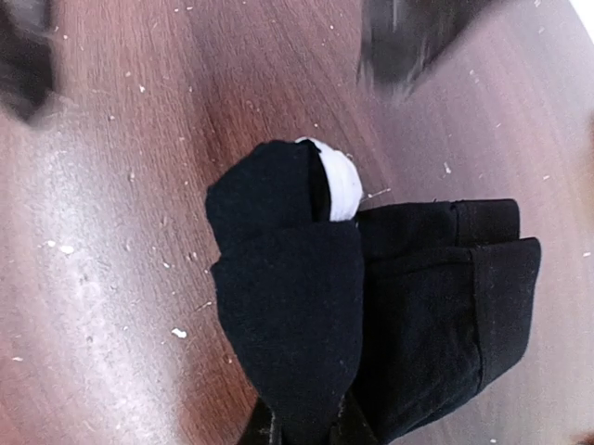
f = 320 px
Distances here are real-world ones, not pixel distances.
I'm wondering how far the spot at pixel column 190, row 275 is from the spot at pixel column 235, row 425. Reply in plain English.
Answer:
About 59 millimetres.
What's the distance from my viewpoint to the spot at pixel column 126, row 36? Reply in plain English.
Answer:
I'd estimate 103 millimetres.
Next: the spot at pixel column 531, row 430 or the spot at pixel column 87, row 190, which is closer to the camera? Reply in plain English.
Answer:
The closer one is the spot at pixel column 87, row 190.
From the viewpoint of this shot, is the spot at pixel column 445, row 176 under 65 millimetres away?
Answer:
Nope
